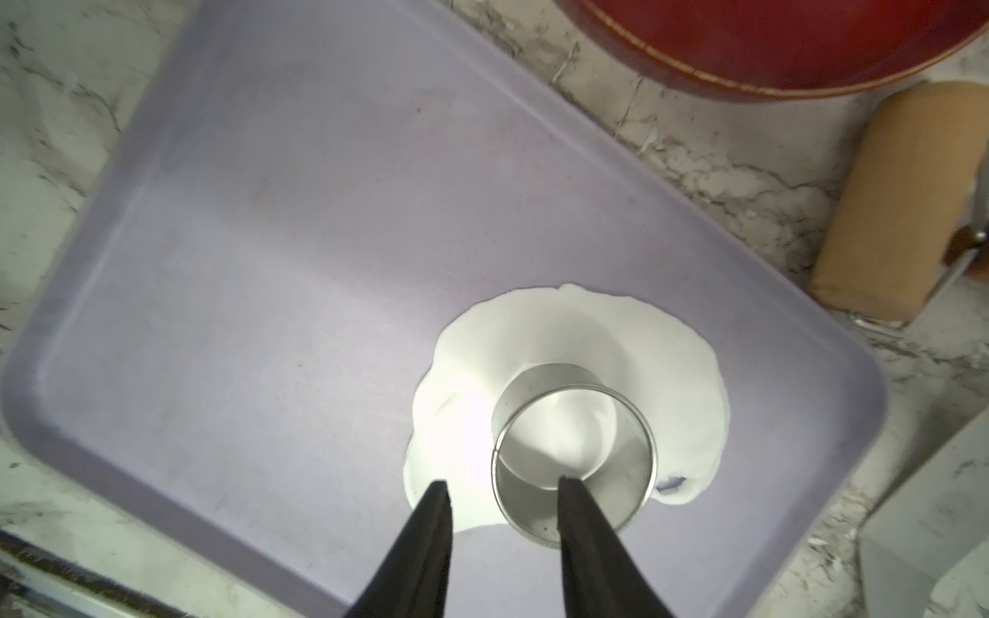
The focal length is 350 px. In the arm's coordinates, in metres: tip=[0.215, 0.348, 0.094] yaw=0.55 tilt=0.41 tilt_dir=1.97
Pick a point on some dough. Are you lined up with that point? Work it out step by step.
Dough: at (466, 374)
Where the gripper would land: (488, 400)
Offset right in the image ≈ -0.012 m
Offset up in the image ≈ 0.013 m
Image right, in the arm's axes = (cos(yaw), sin(yaw)) = (cos(0.55), sin(0.55)) = (0.853, 0.523)
Image up, in the arm's axes = (-sin(yaw), cos(yaw)) = (-0.523, 0.853)
Move = offset right * image right + offset up * image up = -0.012 * (0.853, 0.523) + 0.013 * (-0.523, 0.853) = (-0.017, 0.005) m
New position = tip + move = (0.215, 0.348) + (-0.017, 0.005) = (0.198, 0.353) m
Length of the move = sqrt((-0.017)^2 + 0.005^2) = 0.018 m
Lined up (within 0.02 m)? 0.018 < 0.02, so yes
